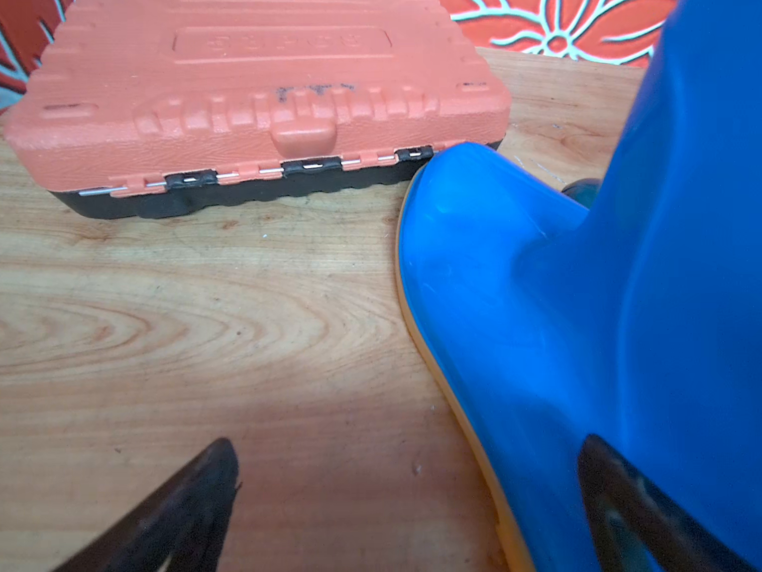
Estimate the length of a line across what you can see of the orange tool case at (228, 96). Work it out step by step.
Real size ≈ 27.7 cm
Edges: (25, 96), (509, 96)
Apparent size = 509 − 25 = 484 px
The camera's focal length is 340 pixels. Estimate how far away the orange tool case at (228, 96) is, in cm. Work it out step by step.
Depth = focal length × real size ÷ apparent size = 340 × 27.7 ÷ 484 = 19.5 cm
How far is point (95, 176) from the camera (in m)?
0.18
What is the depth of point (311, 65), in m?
0.22
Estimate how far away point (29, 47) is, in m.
0.33
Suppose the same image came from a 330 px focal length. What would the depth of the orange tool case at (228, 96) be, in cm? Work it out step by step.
Depth = focal length × real size ÷ apparent size = 330 × 27.7 ÷ 484 = 18.9 cm
